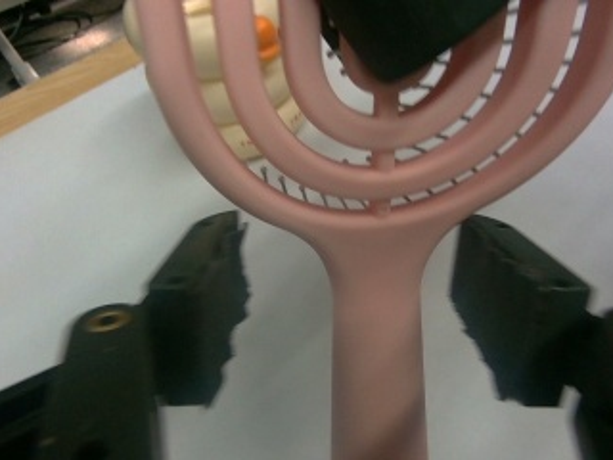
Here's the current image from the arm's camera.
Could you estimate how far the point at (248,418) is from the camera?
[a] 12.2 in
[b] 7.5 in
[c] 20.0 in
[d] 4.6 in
[b] 7.5 in
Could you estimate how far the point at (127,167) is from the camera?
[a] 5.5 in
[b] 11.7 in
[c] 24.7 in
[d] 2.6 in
[b] 11.7 in
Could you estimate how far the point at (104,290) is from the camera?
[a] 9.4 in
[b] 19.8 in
[a] 9.4 in
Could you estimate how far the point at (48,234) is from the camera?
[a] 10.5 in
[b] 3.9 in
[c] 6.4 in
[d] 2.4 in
[a] 10.5 in
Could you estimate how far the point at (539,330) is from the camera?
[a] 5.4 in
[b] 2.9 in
[b] 2.9 in
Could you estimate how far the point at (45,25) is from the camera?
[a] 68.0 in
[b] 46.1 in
[a] 68.0 in
